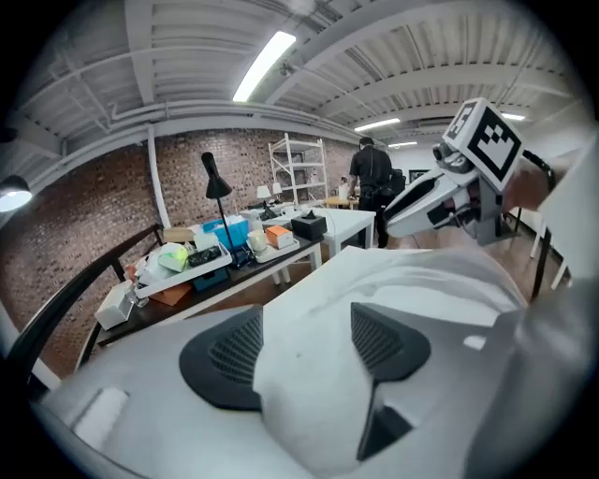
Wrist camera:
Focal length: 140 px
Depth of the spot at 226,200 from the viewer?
around 7.7 ft
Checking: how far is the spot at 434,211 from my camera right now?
around 0.4 ft
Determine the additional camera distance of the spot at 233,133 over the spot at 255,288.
around 1.9 ft
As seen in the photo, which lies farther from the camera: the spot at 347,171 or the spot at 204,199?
the spot at 347,171
